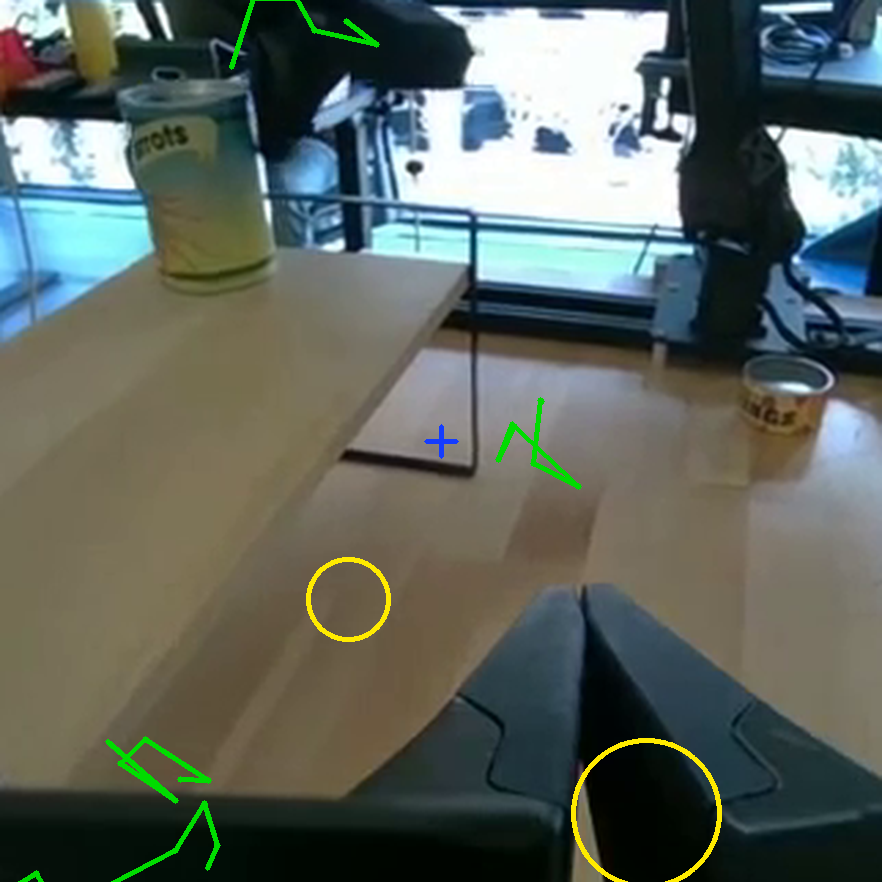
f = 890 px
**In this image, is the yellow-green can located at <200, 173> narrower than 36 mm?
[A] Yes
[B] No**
B

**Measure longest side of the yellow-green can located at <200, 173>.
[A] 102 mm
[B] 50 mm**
A

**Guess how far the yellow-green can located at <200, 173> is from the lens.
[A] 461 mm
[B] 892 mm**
A

